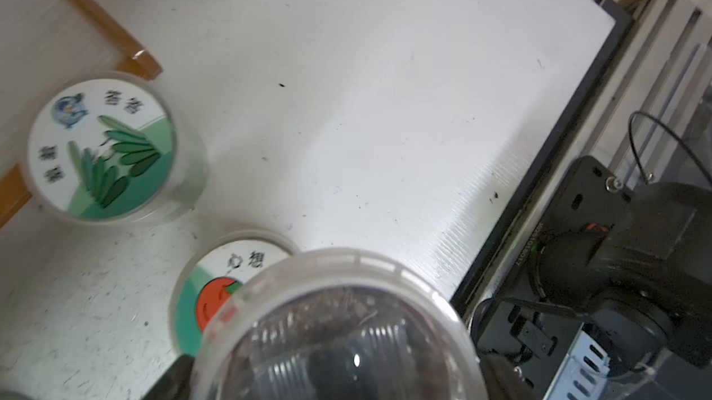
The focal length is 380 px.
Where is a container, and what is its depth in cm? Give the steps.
Position in the image: (111, 165)
Endpoints: (114, 72), (114, 223)
Size in pixels = 223 - 72 = 151 px
True size: about 8.0 cm
Distance from the camera = focal length * true size / size in pixels = 380 * 8.0 / 151 = 20.1 cm
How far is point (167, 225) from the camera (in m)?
0.288
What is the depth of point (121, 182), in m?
0.209
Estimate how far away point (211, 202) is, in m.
0.295
